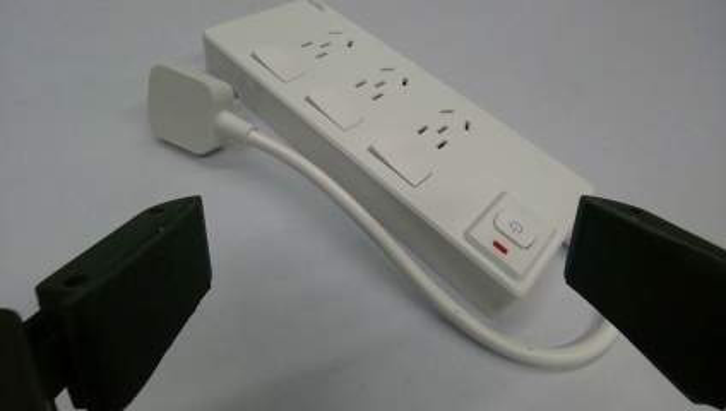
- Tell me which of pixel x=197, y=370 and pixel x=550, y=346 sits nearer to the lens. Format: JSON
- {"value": "pixel x=197, y=370"}
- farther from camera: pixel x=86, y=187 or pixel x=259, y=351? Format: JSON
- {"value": "pixel x=86, y=187"}
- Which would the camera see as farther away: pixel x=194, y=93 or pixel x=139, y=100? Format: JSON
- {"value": "pixel x=139, y=100"}
